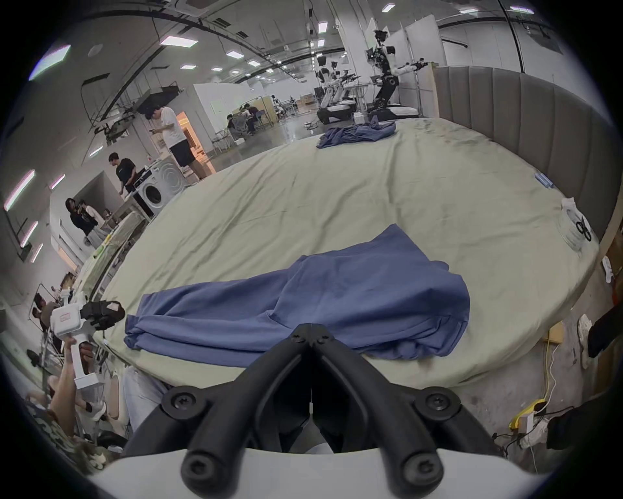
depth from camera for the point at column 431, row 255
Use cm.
23.5
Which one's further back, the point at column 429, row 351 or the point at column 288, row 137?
point at column 288, row 137
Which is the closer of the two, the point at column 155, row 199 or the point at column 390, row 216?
point at column 390, row 216
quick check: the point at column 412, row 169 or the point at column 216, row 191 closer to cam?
point at column 412, row 169
